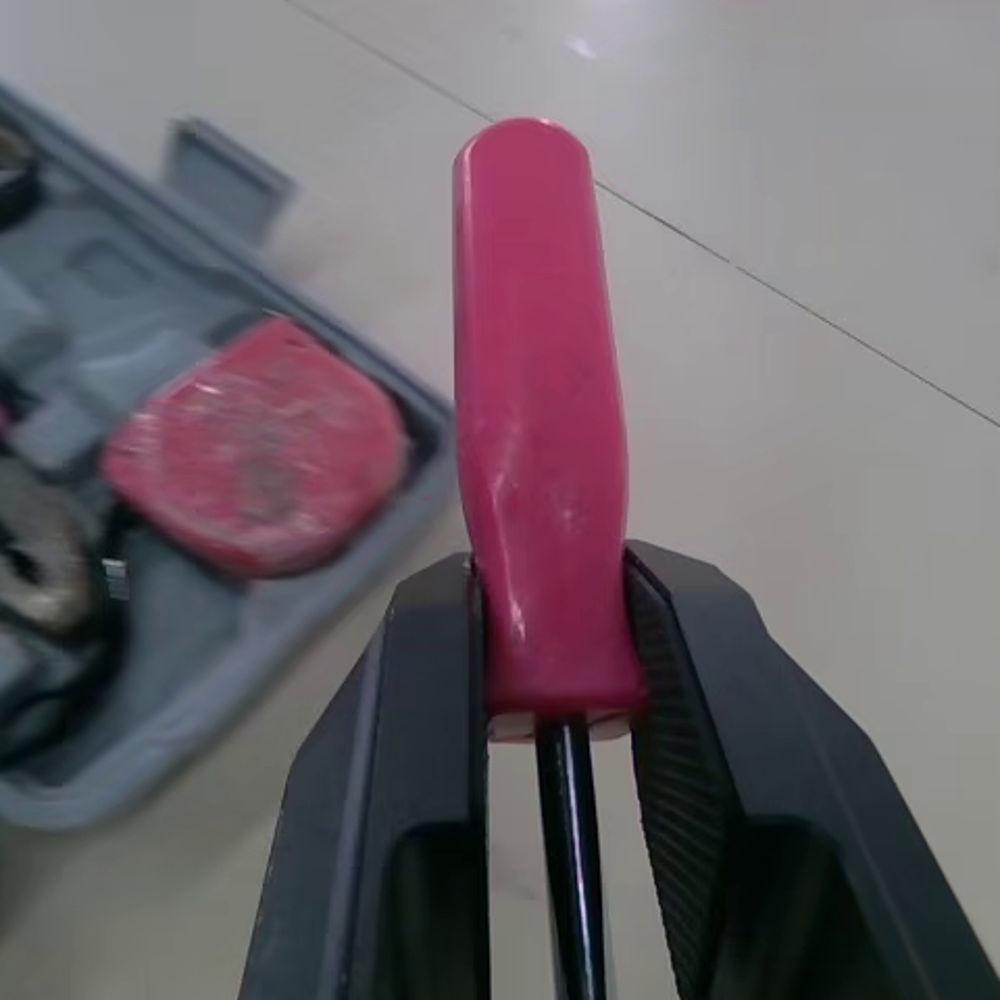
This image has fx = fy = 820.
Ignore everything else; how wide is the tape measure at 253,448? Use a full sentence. To grasp the tape measure at 253,448, the gripper must open about 5.5 centimeters.
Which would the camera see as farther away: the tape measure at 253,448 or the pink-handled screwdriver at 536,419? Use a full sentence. Between the pink-handled screwdriver at 536,419 and the tape measure at 253,448, the one that lies farther from the camera is the tape measure.
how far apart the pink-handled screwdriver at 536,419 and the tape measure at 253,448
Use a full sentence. The distance separating the pink-handled screwdriver at 536,419 and the tape measure at 253,448 is roughly 9.3 centimeters.
